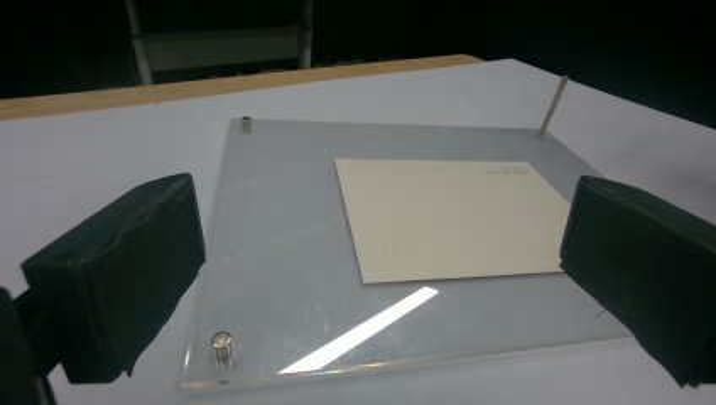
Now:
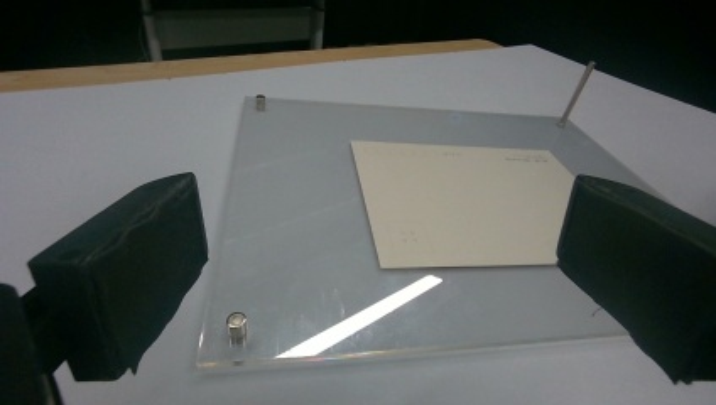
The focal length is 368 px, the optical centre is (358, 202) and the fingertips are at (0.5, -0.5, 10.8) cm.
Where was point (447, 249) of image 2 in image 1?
[432, 263]
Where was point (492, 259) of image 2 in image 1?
[479, 270]
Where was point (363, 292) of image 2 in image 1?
[347, 307]
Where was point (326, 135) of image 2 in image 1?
[311, 154]
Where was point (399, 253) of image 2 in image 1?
[382, 268]
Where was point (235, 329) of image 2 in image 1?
[220, 349]
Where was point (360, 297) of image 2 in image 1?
[344, 313]
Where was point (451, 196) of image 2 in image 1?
[435, 210]
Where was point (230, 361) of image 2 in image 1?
[216, 381]
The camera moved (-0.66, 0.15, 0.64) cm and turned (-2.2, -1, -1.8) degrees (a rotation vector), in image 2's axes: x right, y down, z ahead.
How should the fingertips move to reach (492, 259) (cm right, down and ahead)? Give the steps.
Match in image 1: (479, 270)
Lens distortion: small
With the camera's turn undone = (479, 270) rotated by (2.2, 1, 1.8) degrees = (483, 260)
Parallax in x = 483 - 492 = -9 px, too small to triangulate
Depth ≈ 21.5 cm
Right of the camera = (x - centre x) * depth / focal length = (492 - 358) * 21.5 / 368 = 7.8 cm
Down from the camera = (y - centre y) * depth / focal length = (259 - 202) * 21.5 / 368 = 3.3 cm
From the fingertips = (right, down, depth) - fingertips = (7.8, 3.3, 21.5) - (0.5, -0.5, 10.8) = (7.3, 3.8, 10.7) cm
Between the fingers? no
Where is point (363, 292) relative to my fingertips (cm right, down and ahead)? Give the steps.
Match in image 1: (347, 307)
Lens distortion: small
With the camera's turn undone = (347, 307) rotated by (2.2, 1, 1.8) degrees = (350, 292)
Parallax in x = 350 - 363 = -13 px
Pixels from centre = 350 - 358 = -8 px
Depth = (focal length * move right - pixels from centre * move ahead) / parallax = (368 * (-0.66) - (-8) * 0.64) / (-13) = (-242.88 - (-5.12)) / (-13) = -237.76 / (-13) = 18.3 cm
Right of the camera = (x - centre x) * depth / focal length = (363 - 358) * 18.3 / 368 = 0.2 cm
Down from the camera = (y - centre y) * depth / focal length = (292 - 202) * 18.3 / 368 = 4.5 cm
From the fingertips = (right, down, depth) - fingertips = (0.2, 4.5, 18.3) - (0.5, -0.5, 10.8) = (-0.3, 5.0, 7.5) cm
Between the fingers? no
